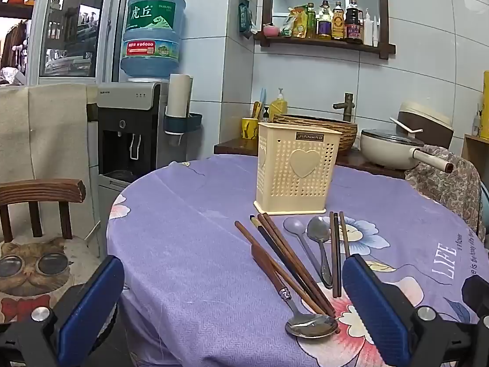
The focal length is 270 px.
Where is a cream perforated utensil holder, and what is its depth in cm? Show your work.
Location: (297, 172)
Endpoints: (257, 167), (332, 173)
Span in pixels = sqrt((332 - 257)^2 + (173 - 167)^2) = 75 px
Actual span: about 13.8 cm
Distance = focal length * actual span / span in pixels = 270 * 13.8 / 75 = 49.7 cm
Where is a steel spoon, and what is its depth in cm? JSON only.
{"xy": [320, 241], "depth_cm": 37.9}
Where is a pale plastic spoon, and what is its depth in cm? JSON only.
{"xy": [296, 230], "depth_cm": 40.4}
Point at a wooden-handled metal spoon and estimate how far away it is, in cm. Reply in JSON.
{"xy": [309, 325], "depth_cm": 20.7}
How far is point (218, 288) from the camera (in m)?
0.27
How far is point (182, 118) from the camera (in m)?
1.01
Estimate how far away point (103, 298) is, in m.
0.09
